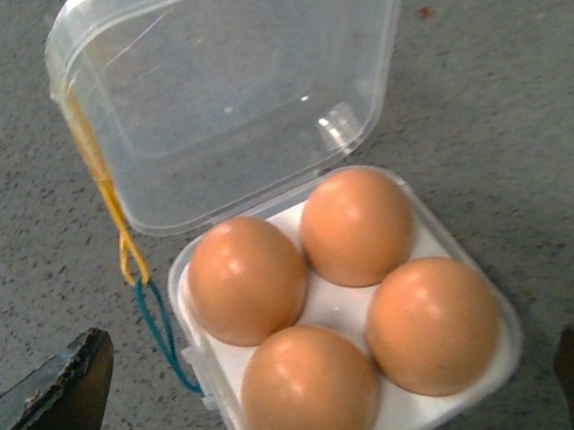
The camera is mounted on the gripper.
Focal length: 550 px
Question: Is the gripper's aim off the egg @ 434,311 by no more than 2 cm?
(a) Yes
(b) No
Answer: (b) No

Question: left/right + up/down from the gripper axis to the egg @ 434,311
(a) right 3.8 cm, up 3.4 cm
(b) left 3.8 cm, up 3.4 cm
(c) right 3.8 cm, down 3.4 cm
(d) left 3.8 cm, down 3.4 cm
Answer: (c) right 3.8 cm, down 3.4 cm

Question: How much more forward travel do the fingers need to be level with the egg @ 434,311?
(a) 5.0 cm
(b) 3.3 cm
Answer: (a) 5.0 cm

